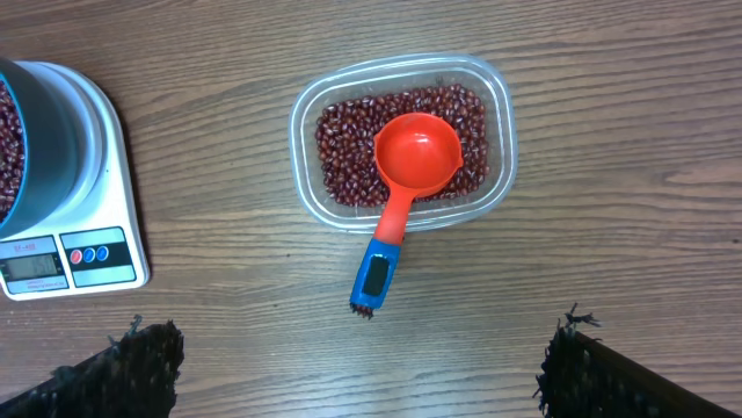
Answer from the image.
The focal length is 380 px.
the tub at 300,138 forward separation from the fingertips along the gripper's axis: 19.9 centimeters
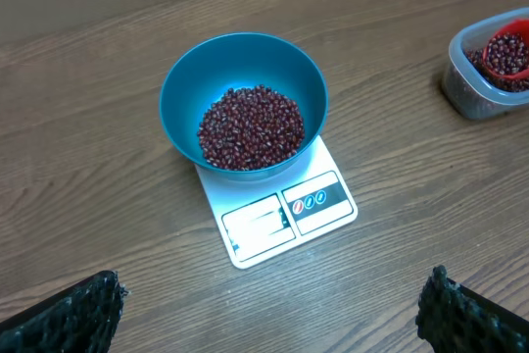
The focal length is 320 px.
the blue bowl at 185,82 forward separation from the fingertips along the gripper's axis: 28.4 centimeters
